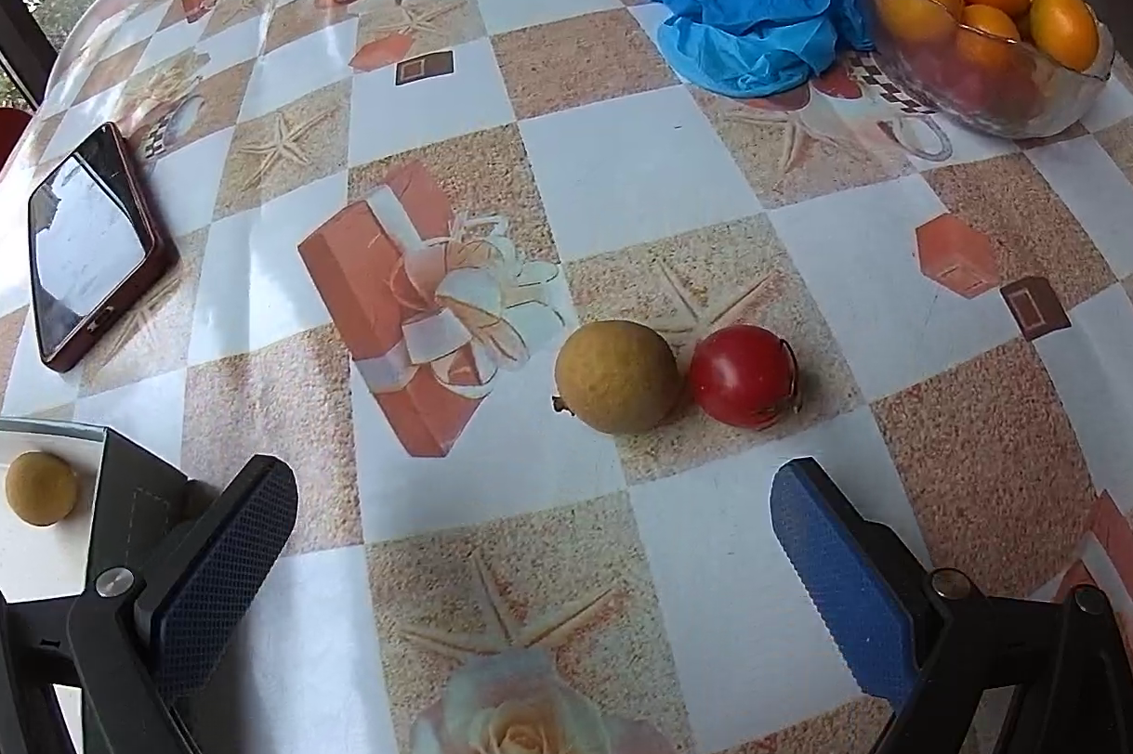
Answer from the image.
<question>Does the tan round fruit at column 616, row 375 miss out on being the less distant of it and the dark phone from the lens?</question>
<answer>No.</answer>
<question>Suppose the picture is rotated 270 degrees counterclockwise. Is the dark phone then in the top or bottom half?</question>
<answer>Top.</answer>
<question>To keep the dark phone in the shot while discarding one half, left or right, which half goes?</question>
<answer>Right.</answer>
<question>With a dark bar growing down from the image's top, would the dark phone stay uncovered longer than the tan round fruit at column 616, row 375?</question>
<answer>No.</answer>
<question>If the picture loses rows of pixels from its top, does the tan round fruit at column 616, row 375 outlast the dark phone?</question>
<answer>Yes.</answer>
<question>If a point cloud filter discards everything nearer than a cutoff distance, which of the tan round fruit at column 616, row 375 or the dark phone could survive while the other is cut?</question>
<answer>The dark phone.</answer>
